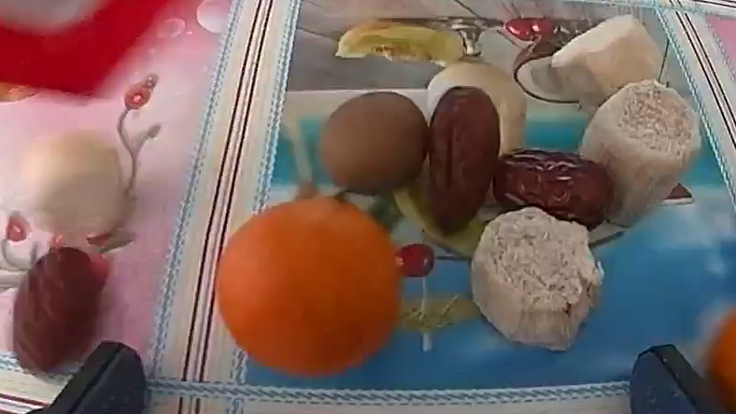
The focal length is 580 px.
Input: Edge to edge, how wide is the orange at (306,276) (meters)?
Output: approx. 0.032 meters
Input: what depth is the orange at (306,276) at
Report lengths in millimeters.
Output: approx. 92 millimeters
